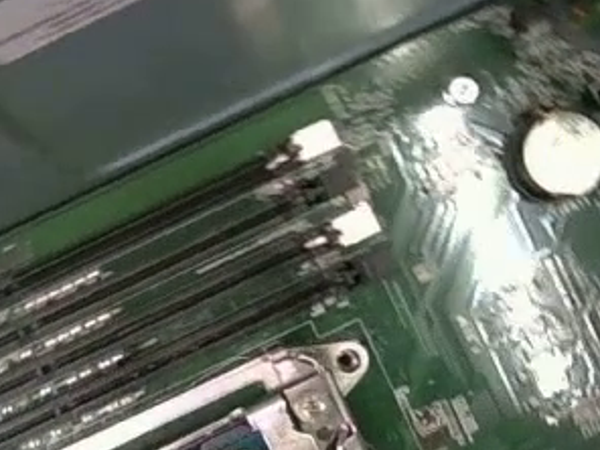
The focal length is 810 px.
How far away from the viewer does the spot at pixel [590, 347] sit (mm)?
Somewhere near 203mm.

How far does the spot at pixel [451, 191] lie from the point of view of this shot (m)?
0.200m or so.

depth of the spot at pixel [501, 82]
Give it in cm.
That's 20.4cm.

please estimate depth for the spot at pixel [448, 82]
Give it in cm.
Roughly 20.2cm from the viewpoint.

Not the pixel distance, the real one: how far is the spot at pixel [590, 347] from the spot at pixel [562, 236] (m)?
Best guess: 0.028m.

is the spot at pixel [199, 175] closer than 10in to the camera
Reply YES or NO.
YES.

